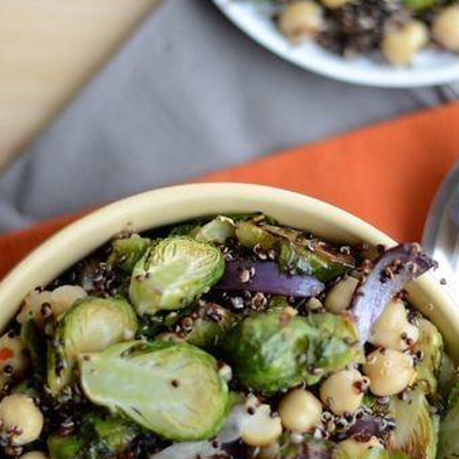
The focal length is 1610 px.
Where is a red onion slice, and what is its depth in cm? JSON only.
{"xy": [266, 279], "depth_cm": 40.0}
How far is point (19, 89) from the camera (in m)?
0.504
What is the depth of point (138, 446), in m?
0.396
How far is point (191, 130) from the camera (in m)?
0.508
